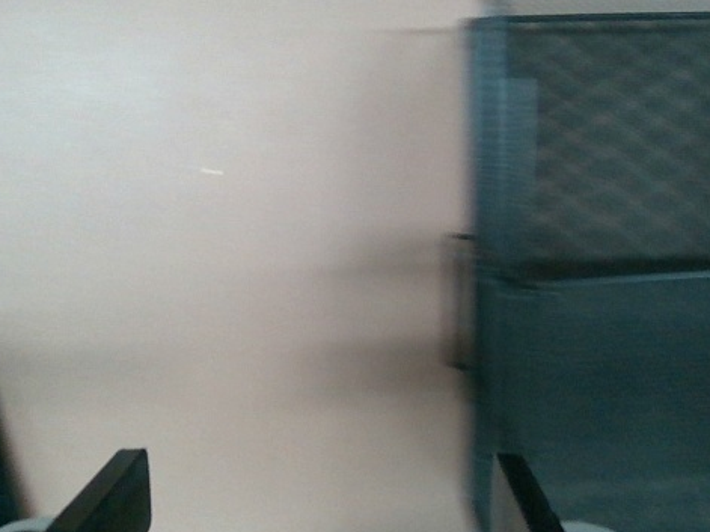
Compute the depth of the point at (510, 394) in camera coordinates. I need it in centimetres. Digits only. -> 39.8
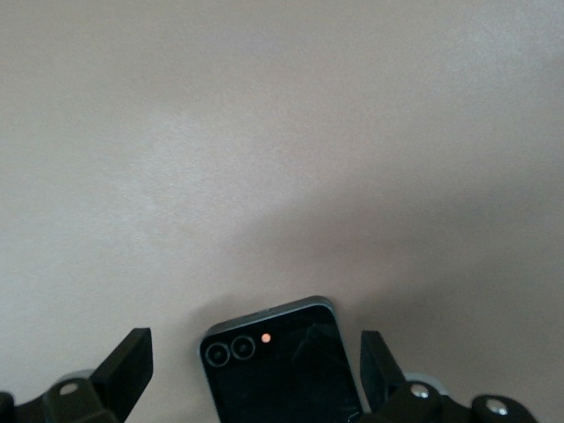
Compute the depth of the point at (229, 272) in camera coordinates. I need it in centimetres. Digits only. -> 19.3
